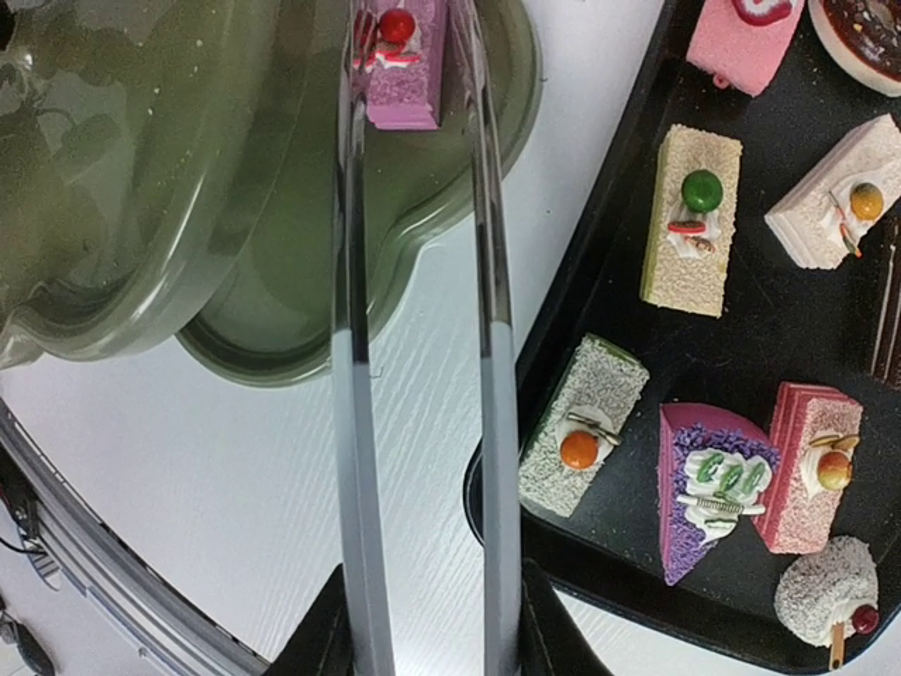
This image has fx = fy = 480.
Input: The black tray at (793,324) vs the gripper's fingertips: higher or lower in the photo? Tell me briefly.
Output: In the photo, the black tray at (793,324) appears higher than the gripper's fingertips.
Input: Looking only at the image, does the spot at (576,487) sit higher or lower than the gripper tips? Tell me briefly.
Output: The spot at (576,487) is higher in the image.
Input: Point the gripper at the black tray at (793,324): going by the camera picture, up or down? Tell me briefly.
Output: Needs to go up.
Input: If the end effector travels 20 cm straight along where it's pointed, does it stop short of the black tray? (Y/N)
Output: N
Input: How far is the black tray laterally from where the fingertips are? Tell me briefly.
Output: About 15.1 cm to the right, I think.
